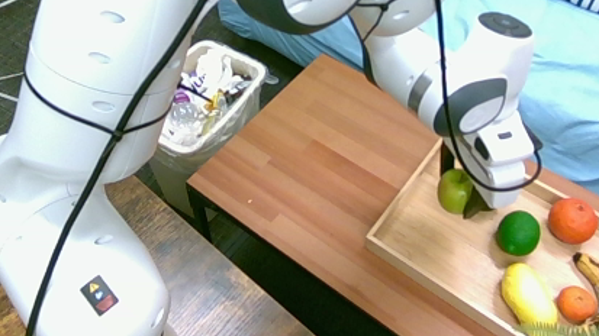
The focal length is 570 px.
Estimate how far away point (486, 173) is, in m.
0.800
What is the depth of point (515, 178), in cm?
76.6
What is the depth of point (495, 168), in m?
0.763
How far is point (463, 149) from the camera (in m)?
0.854
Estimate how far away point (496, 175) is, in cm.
76.1
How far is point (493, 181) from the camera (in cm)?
77.0
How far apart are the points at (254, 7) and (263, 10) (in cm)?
0.9
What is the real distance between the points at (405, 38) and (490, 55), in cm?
10.8
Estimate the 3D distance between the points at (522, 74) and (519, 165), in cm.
13.0
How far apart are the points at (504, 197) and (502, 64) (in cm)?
19.9
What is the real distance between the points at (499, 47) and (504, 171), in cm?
17.8
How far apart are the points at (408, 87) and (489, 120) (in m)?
0.108
